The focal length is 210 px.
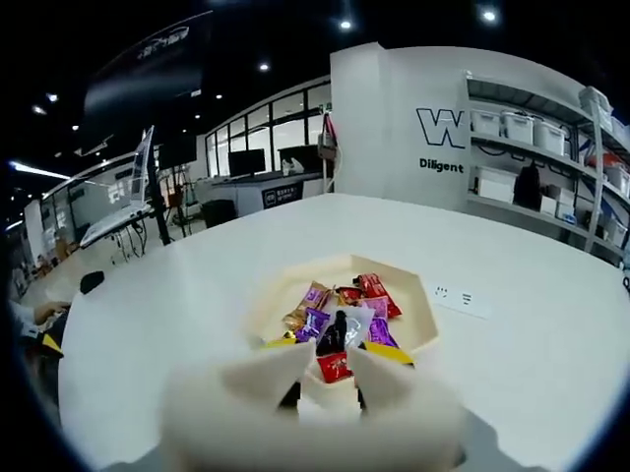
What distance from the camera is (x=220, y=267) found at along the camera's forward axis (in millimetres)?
367

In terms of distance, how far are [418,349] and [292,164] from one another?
91.57 inches

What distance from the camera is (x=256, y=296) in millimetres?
289

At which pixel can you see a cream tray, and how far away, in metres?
(423, 324), 0.193 metres

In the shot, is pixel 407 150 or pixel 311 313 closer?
pixel 311 313

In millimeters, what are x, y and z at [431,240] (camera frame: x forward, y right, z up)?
(453, 251, 19)

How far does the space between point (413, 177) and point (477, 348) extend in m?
2.414

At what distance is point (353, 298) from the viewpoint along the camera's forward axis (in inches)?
9.54

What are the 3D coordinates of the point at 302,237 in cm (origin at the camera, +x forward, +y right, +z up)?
(49.6, -5.8, 2.6)

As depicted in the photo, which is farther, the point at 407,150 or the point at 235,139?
the point at 235,139

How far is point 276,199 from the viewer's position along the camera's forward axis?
2.103m

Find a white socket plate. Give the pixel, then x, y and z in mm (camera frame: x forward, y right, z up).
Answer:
[458, 297], at (259, 196, -73)

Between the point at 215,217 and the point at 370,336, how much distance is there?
8.089 feet

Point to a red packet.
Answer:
(333, 368)

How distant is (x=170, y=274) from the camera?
0.338 metres

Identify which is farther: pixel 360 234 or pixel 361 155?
pixel 361 155

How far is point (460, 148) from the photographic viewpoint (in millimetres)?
1749

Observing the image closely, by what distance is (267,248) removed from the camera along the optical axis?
1.465 ft

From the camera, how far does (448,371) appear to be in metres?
0.156

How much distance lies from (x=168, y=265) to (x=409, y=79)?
2797 millimetres
